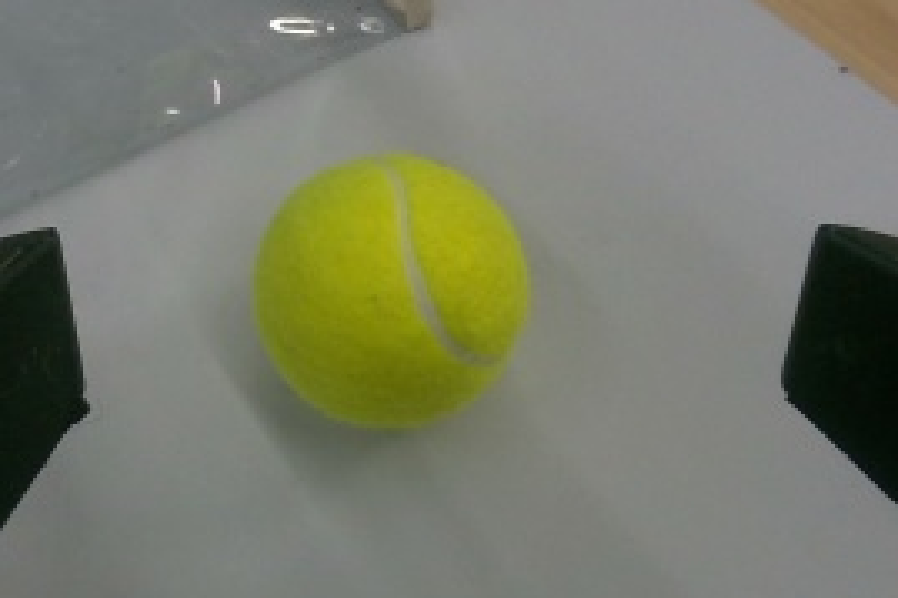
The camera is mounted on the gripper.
* **grip width for the ball (inches):** 2.5
